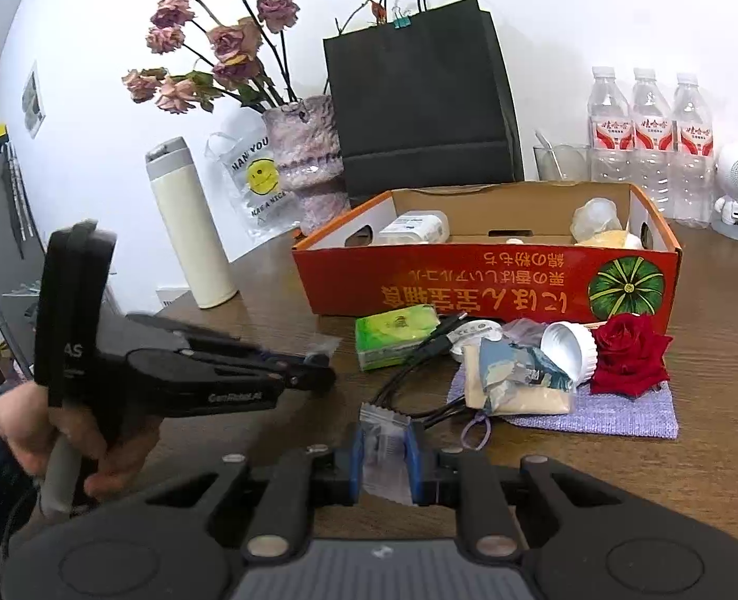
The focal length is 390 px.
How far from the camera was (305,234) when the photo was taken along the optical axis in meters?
0.678

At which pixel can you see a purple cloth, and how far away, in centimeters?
(607, 413), 18.3 centimeters

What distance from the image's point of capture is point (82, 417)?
0.448ft

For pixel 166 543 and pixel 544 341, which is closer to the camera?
pixel 166 543

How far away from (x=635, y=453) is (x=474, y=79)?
441 mm

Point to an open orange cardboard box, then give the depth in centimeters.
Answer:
(434, 282), 30.2 centimeters

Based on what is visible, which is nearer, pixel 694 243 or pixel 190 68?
pixel 694 243

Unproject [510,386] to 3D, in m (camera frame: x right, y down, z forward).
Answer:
(0.073, 0.044, 0.188)

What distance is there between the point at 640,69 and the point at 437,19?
0.282 meters

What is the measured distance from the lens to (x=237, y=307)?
1.520ft

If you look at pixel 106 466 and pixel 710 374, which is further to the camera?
pixel 710 374

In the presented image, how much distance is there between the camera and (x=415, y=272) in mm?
305

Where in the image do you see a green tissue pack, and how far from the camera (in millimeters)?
(393, 332), 284 millimeters

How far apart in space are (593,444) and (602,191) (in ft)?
1.098

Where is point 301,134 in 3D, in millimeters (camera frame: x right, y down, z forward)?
(-107, -262, 568)

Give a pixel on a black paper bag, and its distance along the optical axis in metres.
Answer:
(424, 99), 0.465 metres

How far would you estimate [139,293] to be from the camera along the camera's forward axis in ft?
4.516

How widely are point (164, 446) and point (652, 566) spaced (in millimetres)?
304

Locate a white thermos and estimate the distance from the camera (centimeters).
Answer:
[189, 225], 44.1 centimeters

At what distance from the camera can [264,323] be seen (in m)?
0.402

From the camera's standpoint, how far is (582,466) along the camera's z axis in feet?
0.534

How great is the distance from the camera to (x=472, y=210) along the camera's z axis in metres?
0.479

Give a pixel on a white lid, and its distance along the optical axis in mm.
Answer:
[570,350], 208 mm
